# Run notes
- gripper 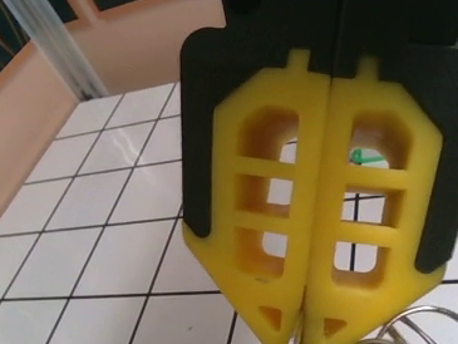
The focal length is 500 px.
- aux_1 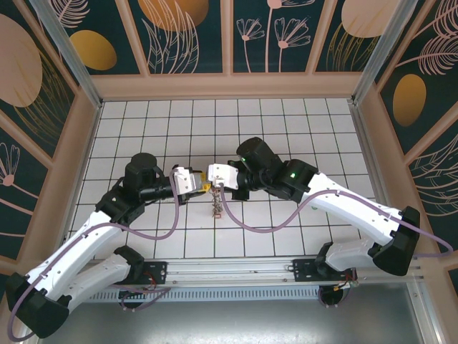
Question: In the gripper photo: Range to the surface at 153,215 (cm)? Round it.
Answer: 57 cm

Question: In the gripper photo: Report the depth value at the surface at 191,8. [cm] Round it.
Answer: 79 cm

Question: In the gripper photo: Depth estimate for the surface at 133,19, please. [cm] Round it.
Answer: 83 cm

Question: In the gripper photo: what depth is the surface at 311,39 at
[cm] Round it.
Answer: 8 cm

